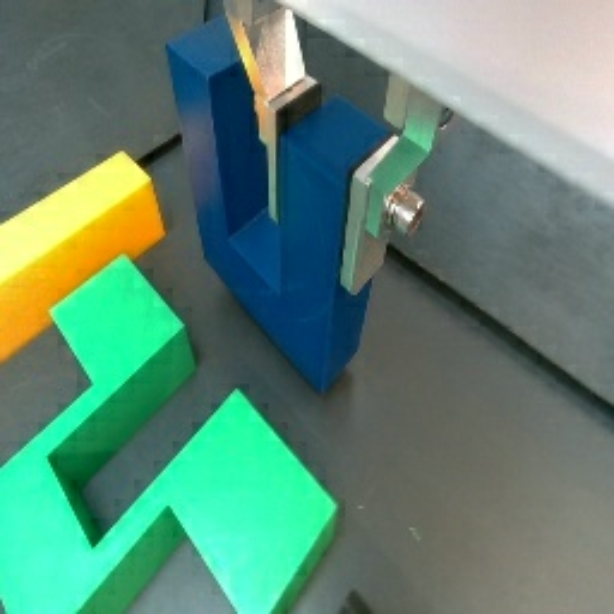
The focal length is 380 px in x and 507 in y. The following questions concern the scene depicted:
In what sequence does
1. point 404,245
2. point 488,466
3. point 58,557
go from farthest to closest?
point 404,245 > point 488,466 > point 58,557

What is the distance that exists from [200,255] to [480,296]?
0.594 ft

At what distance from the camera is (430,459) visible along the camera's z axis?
186 millimetres

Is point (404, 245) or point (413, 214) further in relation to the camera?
point (404, 245)

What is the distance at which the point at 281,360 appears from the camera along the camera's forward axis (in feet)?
0.710

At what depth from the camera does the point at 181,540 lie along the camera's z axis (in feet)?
0.550

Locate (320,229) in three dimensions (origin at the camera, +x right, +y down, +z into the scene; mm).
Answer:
(8, -23, 141)

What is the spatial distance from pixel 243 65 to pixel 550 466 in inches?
8.00

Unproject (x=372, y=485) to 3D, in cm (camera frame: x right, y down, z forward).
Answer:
(3.5, 6.4, 18.0)

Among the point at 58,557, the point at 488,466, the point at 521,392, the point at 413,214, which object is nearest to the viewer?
the point at 413,214

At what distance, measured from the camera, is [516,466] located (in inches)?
7.23

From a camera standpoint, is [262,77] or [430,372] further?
[430,372]

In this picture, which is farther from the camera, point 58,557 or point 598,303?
point 598,303

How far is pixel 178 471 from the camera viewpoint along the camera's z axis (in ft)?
0.505

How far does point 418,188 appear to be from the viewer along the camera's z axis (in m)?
0.241

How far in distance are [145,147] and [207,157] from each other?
0.159 meters

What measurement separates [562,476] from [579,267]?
8.2 cm

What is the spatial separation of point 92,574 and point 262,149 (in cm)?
15.6

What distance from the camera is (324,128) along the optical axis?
0.136 metres

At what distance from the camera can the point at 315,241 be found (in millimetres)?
147

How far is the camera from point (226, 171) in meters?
0.182

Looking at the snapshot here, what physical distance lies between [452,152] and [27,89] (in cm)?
29.2

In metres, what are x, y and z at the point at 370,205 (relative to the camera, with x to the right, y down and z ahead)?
(0.023, -0.025, 0.120)
